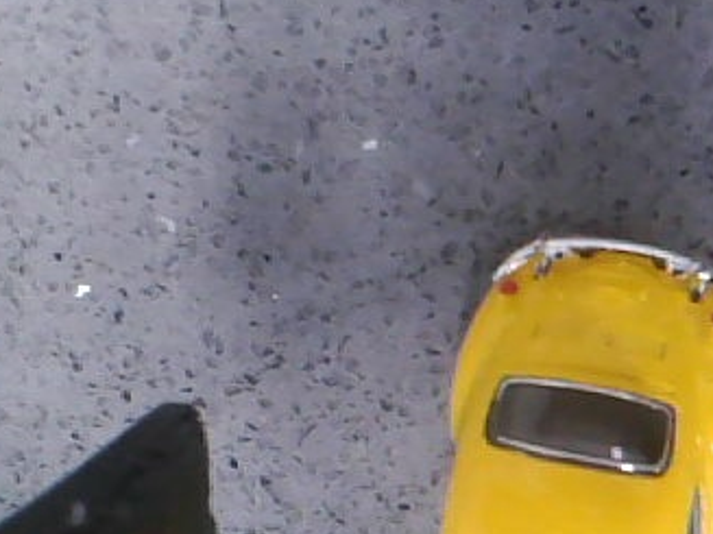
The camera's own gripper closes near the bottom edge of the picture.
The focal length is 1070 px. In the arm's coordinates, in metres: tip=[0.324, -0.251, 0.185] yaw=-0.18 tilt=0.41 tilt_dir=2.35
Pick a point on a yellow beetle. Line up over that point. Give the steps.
Yellow beetle: at (607, 386)
Spot straight below the gripper: (540, 467)
Offset right in the image ≈ 0.006 m
Offset up in the image ≈ 0.009 m
Image right, in the arm's axes = (cos(yaw), sin(yaw)) = (cos(-0.18), sin(-0.18)) = (0.984, -0.179)
Image up, in the arm's axes = (-sin(yaw), cos(yaw)) = (0.179, 0.984)
Move = offset right × image right + offset up × image up = 0.006 × (0.984, -0.179) + 0.009 × (0.179, 0.984) = (0.008, 0.008) m
New position = tip + move = (0.324, -0.251) + (0.008, 0.008) = (0.332, -0.243) m
Distance to move = √(0.008² + 0.008²) = 0.011 m
Already lined up (within 0.02 m)? 0.011 < 0.02, so yes
